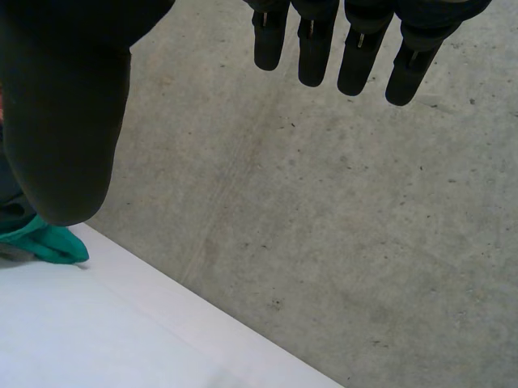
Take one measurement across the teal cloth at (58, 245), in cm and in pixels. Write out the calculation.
Actual size ~ 12.7 cm
Edge pixels: (18, 228), (87, 258)
Size in the image = sqrt((87 - 18)**2 + (258 - 228)**2) = 75 px
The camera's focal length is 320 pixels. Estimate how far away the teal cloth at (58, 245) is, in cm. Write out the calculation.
Distance = focal length * actual size / size in the image = 320 * 12.7 / 75 = 54.2 cm
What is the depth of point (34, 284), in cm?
47.6
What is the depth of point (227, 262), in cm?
69.6
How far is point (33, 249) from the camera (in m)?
0.522
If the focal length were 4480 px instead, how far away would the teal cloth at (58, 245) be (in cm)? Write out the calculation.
Distance = focal length * actual size / size in the image = 4480 * 12.7 / 75 = 758.6 cm
